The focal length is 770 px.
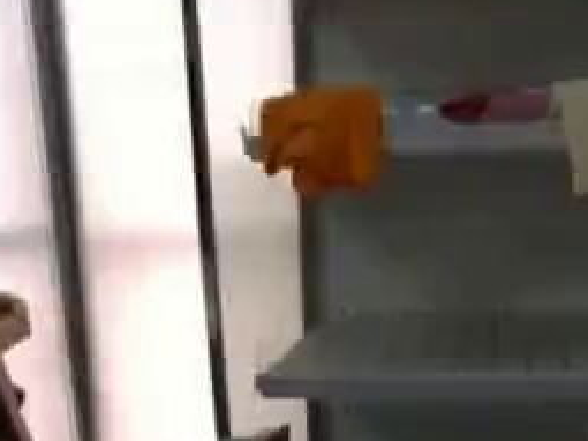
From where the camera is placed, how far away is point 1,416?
1.78 meters

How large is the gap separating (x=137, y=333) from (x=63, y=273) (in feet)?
0.77

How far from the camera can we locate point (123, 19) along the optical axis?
6.215 feet

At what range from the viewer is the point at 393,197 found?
1.48m

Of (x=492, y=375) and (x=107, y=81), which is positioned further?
(x=107, y=81)

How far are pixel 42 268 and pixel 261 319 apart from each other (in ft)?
1.99

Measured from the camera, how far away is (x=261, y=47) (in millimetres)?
1766

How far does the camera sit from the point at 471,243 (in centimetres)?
144.4

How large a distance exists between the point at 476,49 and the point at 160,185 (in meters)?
0.83

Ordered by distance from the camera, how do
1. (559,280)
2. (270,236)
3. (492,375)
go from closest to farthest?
(492,375) < (559,280) < (270,236)

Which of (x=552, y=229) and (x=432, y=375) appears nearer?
(x=432, y=375)

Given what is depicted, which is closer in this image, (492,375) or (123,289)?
(492,375)

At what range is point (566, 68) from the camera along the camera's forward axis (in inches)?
54.67

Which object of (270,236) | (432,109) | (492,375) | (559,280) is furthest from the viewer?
(270,236)

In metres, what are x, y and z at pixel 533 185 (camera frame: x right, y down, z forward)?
(0.452, -0.066, 1.397)

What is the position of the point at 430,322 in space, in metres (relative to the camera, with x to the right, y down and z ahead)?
(0.257, 0.190, 1.407)

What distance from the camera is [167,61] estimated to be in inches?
73.26

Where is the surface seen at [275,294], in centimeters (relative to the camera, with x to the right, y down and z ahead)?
(-3.6, 17.2, 179.4)

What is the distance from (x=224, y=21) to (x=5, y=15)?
57.6cm

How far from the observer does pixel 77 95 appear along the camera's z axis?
1958 mm

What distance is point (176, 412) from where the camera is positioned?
1939mm

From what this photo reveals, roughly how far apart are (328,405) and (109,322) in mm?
694

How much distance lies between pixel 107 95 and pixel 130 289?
18.25 inches
